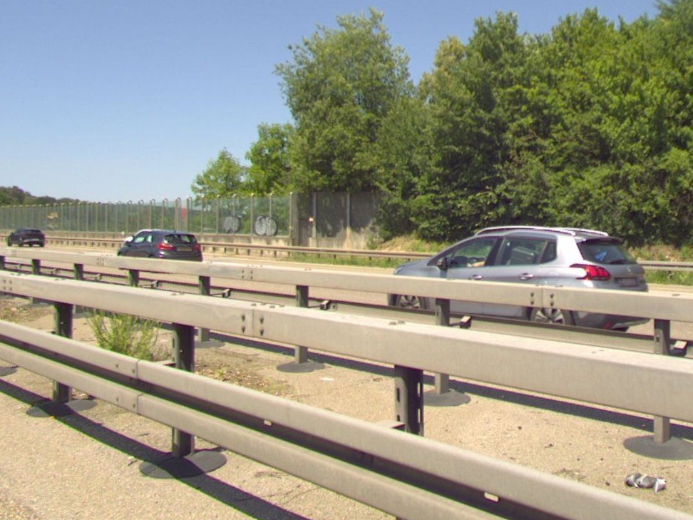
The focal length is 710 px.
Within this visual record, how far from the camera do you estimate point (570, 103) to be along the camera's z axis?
32.0 metres

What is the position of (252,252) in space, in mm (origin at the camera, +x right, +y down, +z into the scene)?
(-5253, -506, 42020)

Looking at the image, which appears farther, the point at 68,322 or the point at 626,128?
the point at 626,128

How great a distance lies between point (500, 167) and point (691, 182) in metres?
9.06

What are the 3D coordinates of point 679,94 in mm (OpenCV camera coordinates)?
(13784, -6651, 27618)

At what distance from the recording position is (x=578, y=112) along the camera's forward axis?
101 feet

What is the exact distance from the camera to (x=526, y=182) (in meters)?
31.4

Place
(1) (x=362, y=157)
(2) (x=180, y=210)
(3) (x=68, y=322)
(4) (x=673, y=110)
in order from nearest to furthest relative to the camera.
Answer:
(3) (x=68, y=322) < (4) (x=673, y=110) < (1) (x=362, y=157) < (2) (x=180, y=210)

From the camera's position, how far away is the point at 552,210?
103 feet

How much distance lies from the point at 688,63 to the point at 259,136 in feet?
95.4

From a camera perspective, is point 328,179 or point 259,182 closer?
point 328,179

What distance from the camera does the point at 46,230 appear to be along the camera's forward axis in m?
72.5

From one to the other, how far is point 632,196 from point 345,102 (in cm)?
1799

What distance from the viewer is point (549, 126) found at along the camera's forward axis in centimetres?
3246

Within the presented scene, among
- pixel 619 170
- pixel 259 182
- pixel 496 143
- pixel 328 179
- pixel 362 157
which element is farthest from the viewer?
pixel 259 182

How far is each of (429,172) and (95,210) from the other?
121ft

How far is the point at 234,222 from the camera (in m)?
46.9

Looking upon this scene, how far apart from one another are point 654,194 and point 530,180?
18.2 ft

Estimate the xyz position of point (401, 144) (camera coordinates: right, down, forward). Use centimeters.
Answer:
(306, -624, 3921)

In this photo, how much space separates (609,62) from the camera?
29079mm

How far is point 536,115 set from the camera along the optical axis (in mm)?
33679

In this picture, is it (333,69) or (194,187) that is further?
(194,187)

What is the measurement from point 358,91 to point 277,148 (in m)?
7.82
